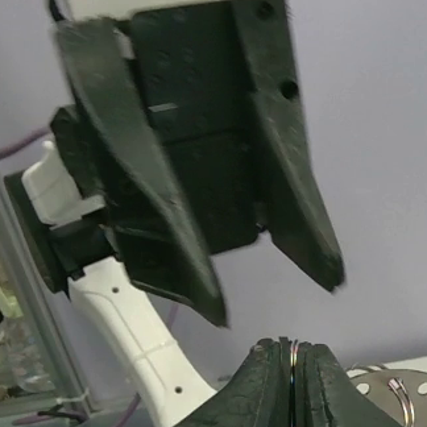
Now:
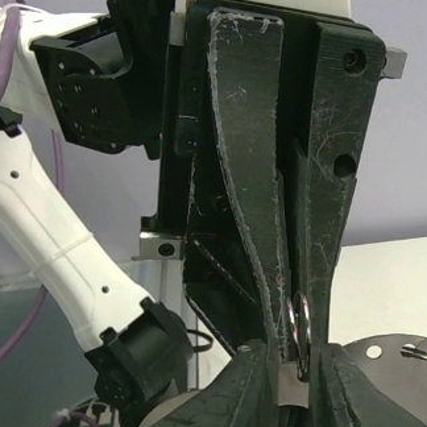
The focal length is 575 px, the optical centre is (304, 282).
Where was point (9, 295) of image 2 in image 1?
[104, 418]
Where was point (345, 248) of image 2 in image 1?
out of view
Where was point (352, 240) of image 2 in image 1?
out of view
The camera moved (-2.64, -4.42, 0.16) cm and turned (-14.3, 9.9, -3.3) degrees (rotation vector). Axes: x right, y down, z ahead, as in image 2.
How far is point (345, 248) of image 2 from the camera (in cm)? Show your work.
Same point in image 1: out of view, so can't triangulate
Depth by eye ≈ 83.2 cm
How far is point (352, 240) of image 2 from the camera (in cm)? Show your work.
Same point in image 1: out of view, so can't triangulate
Depth by eye ≈ 85.9 cm
